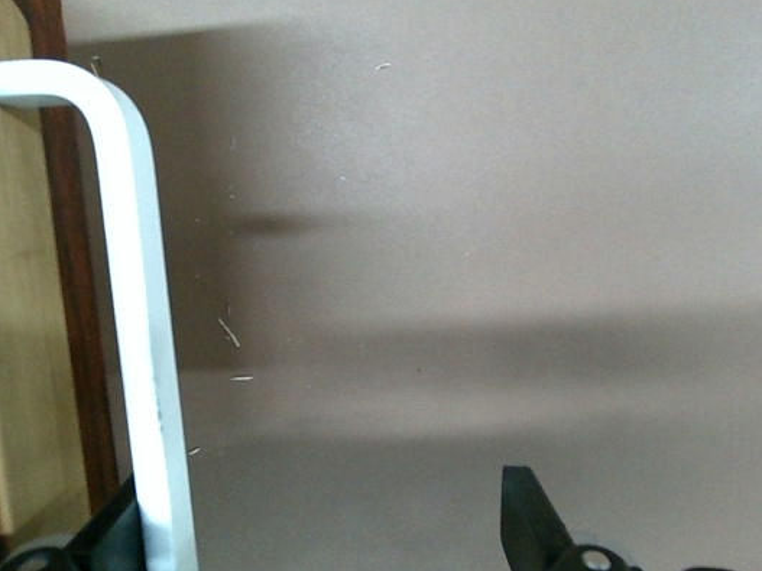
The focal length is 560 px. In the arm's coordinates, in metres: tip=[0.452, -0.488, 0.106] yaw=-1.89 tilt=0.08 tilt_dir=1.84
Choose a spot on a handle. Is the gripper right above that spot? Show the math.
Handle: pixel (146, 349)
Where the gripper would land: (367, 362)
Error right in the picture: about -0.035 m
Error up in the picture: about 0.051 m
Picture right, in the arm's axes = (cos(yaw), sin(yaw)) = (cos(-1.89), sin(-1.89)) = (-0.314, -0.949)
Picture up, in the arm's axes = (-sin(yaw), cos(yaw)) = (0.949, -0.314)
Move = error right * picture right + error up * picture up = -0.035 * (-0.314, -0.949) + 0.051 * (0.949, -0.314) = (0.059, 0.017) m
Goal = tip + move = (0.452, -0.488) + (0.059, 0.017) = (0.511, -0.471) m
Length of the move = sqrt(0.059^2 + 0.017^2) = 0.061 m
Lined up (within 0.02 m)? 0.061 >= 0.02, so no
